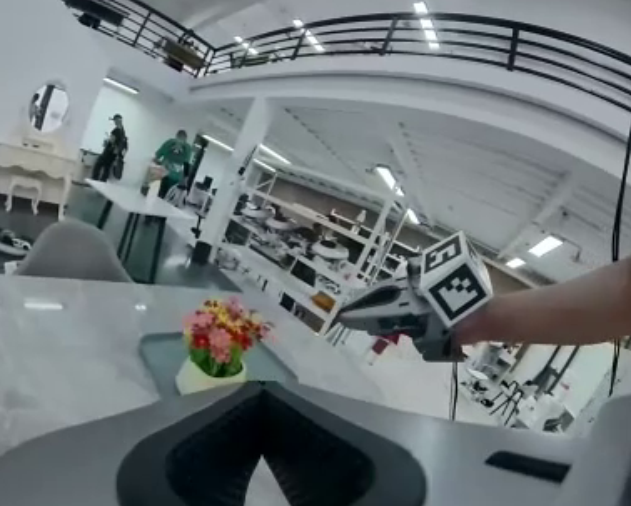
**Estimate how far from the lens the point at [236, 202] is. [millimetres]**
About 3214 millimetres.

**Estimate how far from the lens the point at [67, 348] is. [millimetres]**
About 308 millimetres.

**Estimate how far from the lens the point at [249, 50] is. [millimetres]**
About 3812 millimetres.

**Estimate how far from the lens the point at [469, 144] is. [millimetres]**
About 2685 millimetres.

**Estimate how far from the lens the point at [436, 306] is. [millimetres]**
About 284 millimetres.

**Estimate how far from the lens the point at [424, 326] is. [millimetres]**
About 316 millimetres.

